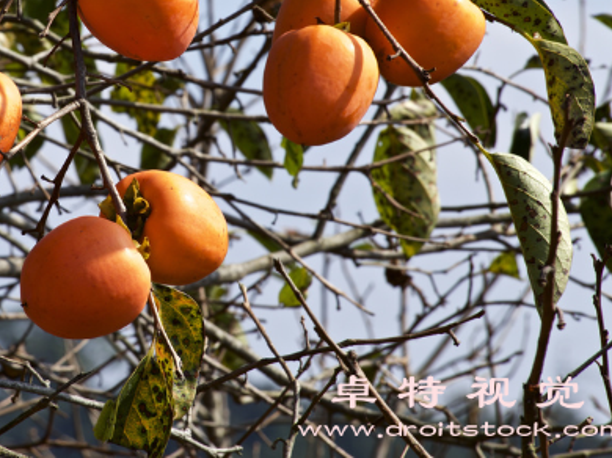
Please report the distance between the lens and the ripe persimmon @ (x=85, y=279). Answer in cm. Digits only.
=> 71
How much jaw opening does the ripe persimmon @ (x=85, y=279) require? Answer in cm. Digits only.
=> 7
